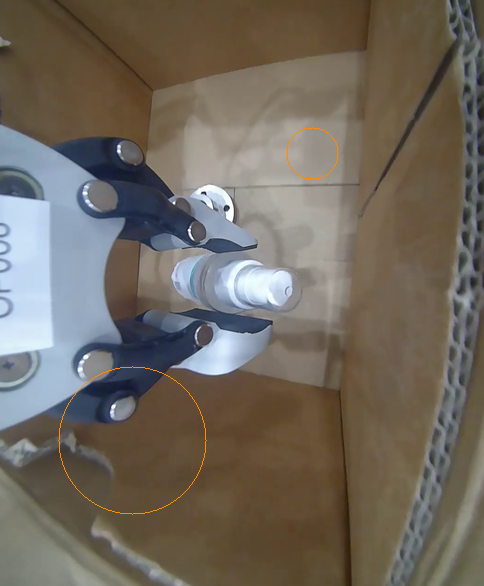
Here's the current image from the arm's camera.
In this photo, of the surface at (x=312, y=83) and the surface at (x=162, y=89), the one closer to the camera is the surface at (x=312, y=83).
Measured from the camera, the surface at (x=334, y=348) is 19 centimeters away.
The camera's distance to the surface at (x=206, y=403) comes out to 17 centimeters.
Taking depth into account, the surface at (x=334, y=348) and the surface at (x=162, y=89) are 32 centimeters apart.
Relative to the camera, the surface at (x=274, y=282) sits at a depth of 11 centimeters.
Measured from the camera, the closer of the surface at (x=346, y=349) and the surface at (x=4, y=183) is the surface at (x=4, y=183).
